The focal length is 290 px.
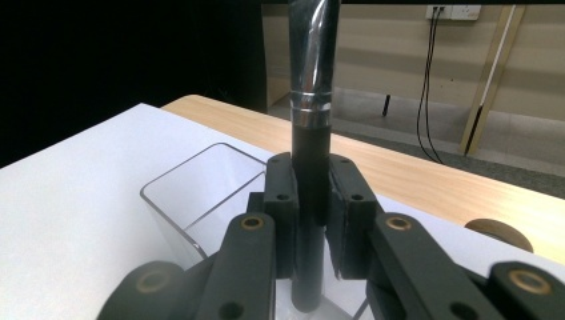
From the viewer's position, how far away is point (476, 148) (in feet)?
4.377

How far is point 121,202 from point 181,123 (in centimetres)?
16.4

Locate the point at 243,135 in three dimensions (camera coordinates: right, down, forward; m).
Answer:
(-0.058, -0.036, 0.436)

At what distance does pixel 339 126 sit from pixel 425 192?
4.640 ft

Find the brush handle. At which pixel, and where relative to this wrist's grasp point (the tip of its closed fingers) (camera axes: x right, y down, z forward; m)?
(311,80), offset (-0.001, -0.026, -0.039)

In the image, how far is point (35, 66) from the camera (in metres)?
0.657

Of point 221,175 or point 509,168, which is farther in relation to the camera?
point 509,168

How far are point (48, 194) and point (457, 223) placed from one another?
1.450 ft

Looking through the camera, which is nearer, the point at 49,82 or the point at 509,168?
the point at 49,82

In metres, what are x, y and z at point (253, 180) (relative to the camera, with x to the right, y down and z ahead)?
(-0.016, 0.012, 0.168)

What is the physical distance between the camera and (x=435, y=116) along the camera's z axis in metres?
1.628

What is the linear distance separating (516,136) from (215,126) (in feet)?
5.132

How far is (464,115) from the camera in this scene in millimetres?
1596

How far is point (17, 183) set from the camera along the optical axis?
0.360 meters

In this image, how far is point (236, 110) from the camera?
50.6cm

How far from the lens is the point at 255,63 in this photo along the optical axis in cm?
122.8

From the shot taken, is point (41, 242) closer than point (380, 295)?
No

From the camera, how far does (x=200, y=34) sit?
3.181ft
